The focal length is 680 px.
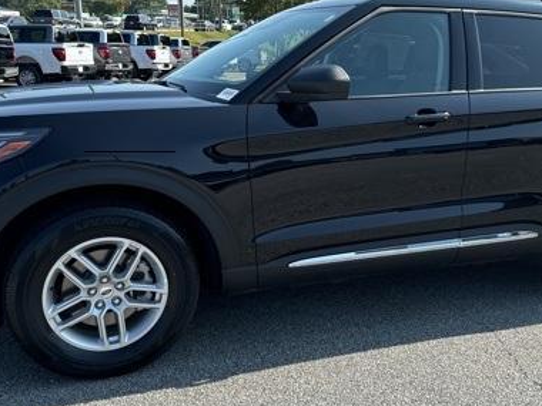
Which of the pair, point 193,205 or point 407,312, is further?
point 407,312

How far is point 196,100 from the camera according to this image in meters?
3.37

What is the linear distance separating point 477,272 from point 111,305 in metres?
2.59

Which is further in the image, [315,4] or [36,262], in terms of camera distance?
[315,4]

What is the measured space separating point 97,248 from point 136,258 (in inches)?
7.0

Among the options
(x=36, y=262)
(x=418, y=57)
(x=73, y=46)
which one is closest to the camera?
(x=36, y=262)

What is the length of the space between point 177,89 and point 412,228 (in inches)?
58.0

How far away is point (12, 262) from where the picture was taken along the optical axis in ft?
10.1

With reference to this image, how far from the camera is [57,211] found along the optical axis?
3.14 meters

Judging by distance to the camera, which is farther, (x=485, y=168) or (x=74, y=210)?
(x=485, y=168)

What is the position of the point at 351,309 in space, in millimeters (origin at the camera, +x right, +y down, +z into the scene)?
(479, 633, 4034)

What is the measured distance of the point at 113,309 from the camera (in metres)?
3.24

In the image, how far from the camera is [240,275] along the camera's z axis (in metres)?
3.38

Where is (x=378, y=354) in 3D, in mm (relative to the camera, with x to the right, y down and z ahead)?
(555, 776, 3491)

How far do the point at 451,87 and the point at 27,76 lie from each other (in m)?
16.6

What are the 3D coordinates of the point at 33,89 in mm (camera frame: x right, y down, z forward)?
(-1310, -633, 3860)

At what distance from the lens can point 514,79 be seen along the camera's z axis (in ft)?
12.5

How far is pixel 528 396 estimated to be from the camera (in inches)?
121

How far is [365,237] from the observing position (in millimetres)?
3518

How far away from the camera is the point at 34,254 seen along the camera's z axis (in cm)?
303

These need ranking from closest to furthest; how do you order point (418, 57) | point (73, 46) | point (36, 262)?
1. point (36, 262)
2. point (418, 57)
3. point (73, 46)

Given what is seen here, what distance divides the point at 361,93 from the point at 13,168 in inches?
66.5

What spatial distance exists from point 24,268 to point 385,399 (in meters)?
1.69
